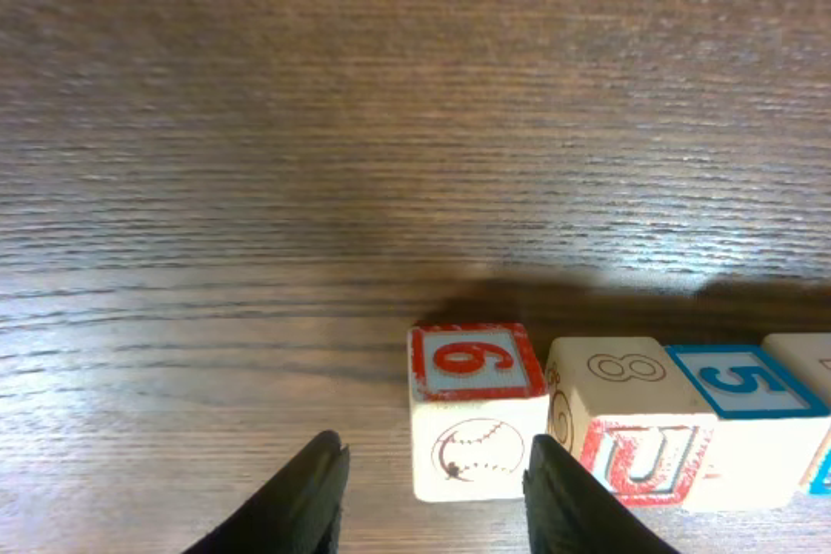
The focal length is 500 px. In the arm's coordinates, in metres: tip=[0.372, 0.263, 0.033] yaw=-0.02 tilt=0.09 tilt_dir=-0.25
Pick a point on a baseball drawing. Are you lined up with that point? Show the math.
Baseball drawing: at (479, 448)
Where the gripper would land: (427, 421)
Offset right in the image ≈ 0.011 m
Offset up in the image ≈ -0.009 m
Image right, in the arm's axes = (cos(yaw), sin(yaw)) = (cos(-0.02), sin(-0.02)) = (1.000, -0.020)
Image up, in the arm's axes = (-sin(yaw), cos(yaw)) = (0.020, 1.000)
Move = offset right * image right + offset up * image up = 0.011 * (1.000, -0.020) + (-0.009) * (0.020, 1.000) = (0.011, -0.009) m
Goal = tip + move = (0.372, 0.263) + (0.011, -0.009) = (0.383, 0.254) m
Length of the move = sqrt(0.011^2 + (-0.009)^2) = 0.014 m
Lined up (within 0.02 m)? 0.014 < 0.02, so yes
